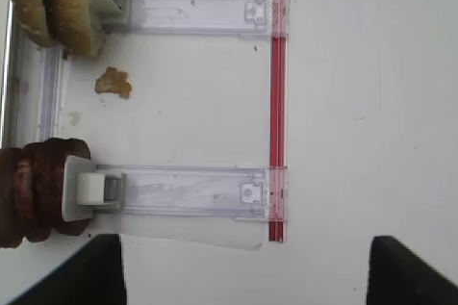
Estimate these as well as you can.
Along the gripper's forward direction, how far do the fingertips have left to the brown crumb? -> 234 mm
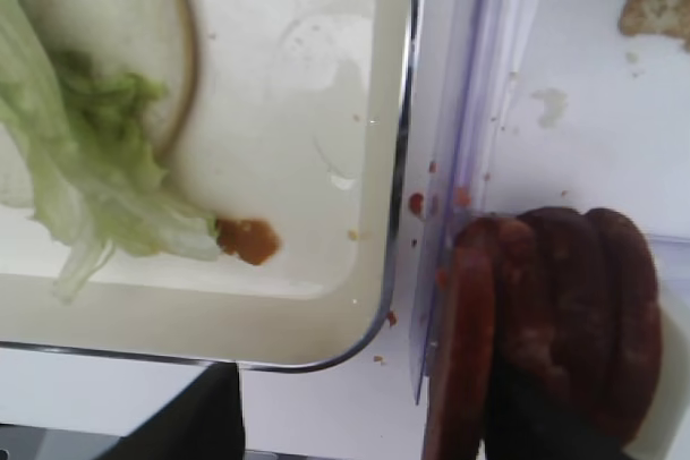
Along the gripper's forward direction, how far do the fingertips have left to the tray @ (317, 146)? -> 57 mm
